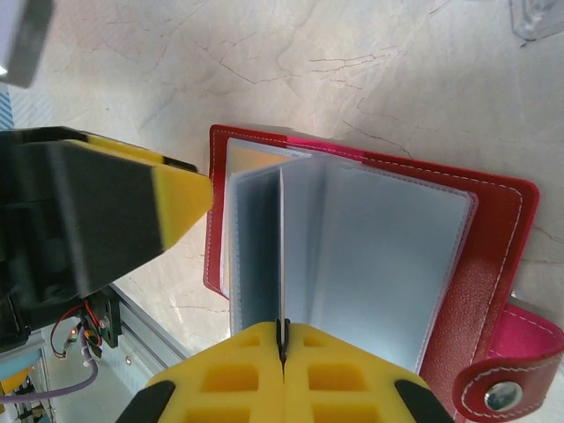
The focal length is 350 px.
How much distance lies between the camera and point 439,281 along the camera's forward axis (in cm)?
12.7

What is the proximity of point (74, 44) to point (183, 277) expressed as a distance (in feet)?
0.816

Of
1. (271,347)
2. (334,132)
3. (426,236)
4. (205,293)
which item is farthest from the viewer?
(205,293)

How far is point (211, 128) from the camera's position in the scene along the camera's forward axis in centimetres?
20.5

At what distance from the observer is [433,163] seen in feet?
0.406

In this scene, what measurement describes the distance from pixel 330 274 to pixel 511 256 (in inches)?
2.82

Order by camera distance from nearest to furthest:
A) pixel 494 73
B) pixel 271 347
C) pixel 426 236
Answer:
pixel 271 347 → pixel 494 73 → pixel 426 236

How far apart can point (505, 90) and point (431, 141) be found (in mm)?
26

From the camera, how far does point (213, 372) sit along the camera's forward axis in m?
0.069

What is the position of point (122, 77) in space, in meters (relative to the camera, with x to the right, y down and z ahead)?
(-0.124, -0.107, 0.273)

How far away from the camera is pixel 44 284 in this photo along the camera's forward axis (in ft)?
0.438

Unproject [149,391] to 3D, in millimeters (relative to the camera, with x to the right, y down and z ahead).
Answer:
(-22, 31, 60)

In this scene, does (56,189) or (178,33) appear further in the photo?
(178,33)

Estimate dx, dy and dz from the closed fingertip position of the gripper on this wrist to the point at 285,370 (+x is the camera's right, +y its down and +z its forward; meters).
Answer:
(0.000, -0.005, -0.026)

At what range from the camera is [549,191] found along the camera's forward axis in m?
0.103

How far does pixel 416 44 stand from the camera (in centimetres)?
12.1

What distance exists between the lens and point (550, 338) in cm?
10.8

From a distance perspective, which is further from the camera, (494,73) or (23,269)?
(23,269)

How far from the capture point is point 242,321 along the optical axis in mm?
123

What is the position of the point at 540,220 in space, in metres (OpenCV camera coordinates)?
(0.081, 0.002, 0.106)

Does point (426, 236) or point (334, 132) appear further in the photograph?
point (334, 132)

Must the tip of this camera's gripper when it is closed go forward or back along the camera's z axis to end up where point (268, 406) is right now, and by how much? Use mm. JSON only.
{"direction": "back", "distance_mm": 37}

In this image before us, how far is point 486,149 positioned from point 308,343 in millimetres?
86

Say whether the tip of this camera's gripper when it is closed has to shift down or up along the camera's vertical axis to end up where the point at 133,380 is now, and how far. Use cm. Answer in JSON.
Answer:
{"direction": "down", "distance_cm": 15.0}

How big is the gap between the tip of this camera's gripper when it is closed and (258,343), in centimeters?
1.5

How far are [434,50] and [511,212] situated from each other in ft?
0.196

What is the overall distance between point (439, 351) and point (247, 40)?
166 millimetres
